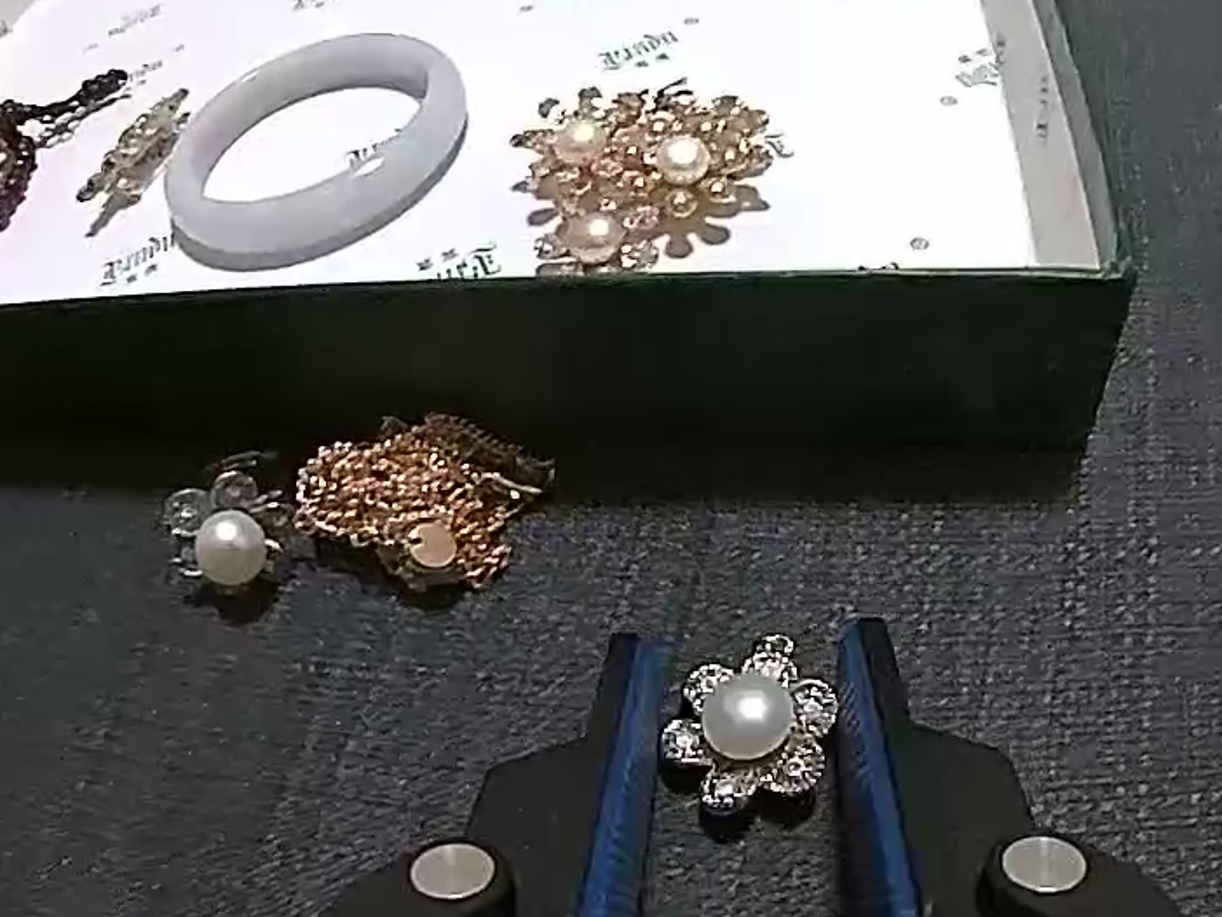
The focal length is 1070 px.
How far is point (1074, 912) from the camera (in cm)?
7.0
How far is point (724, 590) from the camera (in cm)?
14.1
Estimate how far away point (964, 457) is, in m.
0.152
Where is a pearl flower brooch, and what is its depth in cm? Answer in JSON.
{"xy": [757, 722], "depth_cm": 11.9}
